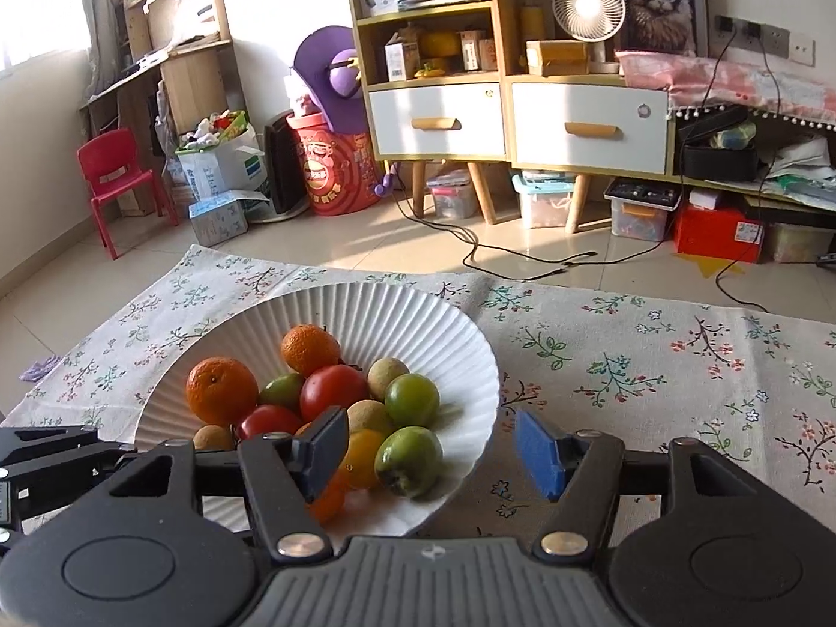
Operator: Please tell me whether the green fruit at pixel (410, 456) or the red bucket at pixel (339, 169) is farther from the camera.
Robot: The red bucket is the more distant one.
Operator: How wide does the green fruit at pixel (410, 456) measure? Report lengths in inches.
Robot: Around 1.0 inches, I'd say.
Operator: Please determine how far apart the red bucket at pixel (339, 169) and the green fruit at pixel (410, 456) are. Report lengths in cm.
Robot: My estimate is 128.0 centimeters.
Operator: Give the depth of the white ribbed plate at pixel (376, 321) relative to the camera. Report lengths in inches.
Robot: The camera is 11.3 inches from the white ribbed plate at pixel (376, 321).
